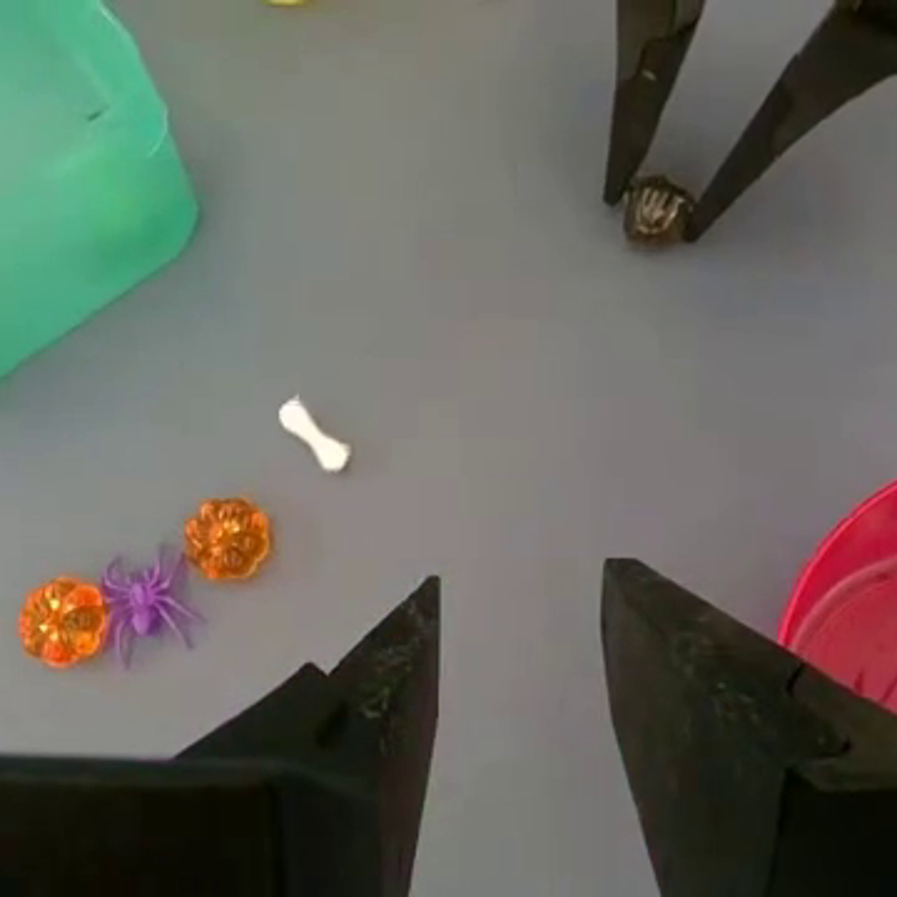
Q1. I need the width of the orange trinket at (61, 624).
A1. 2.4 centimeters

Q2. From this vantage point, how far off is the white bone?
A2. 23.3 centimeters

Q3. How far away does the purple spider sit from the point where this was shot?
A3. 22.4 centimeters

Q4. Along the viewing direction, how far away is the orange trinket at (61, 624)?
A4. 21.9 centimeters

